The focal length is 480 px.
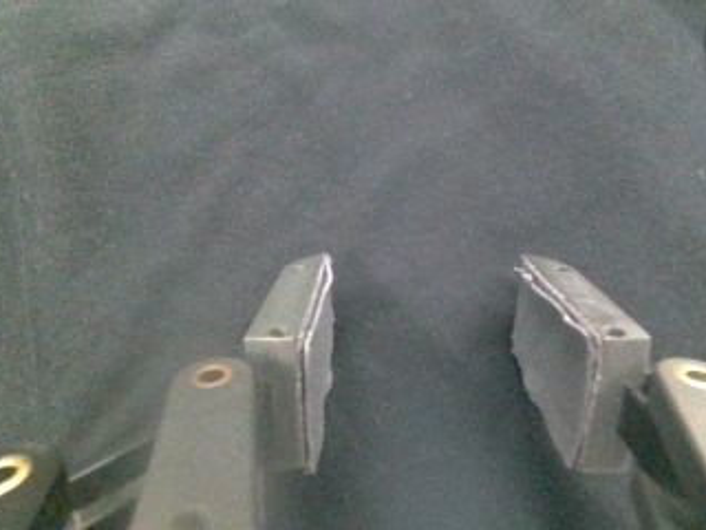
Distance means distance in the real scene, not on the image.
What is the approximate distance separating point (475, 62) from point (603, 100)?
47mm

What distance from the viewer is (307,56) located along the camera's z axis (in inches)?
7.07

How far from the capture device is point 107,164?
16.8cm

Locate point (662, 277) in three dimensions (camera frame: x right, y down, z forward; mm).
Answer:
(93, 4, 137)

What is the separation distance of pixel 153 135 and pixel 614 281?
0.160 metres

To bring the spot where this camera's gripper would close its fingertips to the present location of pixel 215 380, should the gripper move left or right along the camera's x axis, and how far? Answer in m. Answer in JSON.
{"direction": "left", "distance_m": 0.035}

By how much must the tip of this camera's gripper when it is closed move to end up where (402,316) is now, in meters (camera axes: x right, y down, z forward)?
(-0.001, 0.008, 0.024)

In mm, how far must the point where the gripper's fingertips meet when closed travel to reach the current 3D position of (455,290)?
30

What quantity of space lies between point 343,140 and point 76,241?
93 mm

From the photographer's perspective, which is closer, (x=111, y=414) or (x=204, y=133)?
(x=111, y=414)

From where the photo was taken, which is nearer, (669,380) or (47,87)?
(669,380)

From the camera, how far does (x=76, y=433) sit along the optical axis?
12.4 centimetres

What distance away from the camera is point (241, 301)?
0.145 metres

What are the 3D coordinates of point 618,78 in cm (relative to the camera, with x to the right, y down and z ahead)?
(9.6, -6.7, 16.6)

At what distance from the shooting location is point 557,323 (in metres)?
0.082

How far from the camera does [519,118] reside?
0.542ft

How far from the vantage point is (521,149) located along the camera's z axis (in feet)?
0.530

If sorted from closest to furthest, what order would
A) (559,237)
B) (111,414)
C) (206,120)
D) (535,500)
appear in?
(535,500) → (111,414) → (559,237) → (206,120)

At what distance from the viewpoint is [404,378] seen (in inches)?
5.02

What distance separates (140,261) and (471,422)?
0.109m

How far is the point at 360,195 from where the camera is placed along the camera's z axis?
156 mm

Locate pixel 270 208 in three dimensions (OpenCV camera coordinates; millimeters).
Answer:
(-27, -18, 159)

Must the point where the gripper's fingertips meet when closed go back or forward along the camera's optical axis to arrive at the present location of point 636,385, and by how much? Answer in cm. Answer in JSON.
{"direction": "back", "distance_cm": 4.2}

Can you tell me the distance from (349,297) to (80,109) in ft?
0.392

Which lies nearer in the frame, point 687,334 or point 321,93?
point 687,334

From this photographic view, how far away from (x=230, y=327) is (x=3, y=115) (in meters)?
0.118

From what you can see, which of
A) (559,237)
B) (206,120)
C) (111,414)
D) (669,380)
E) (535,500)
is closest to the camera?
(669,380)
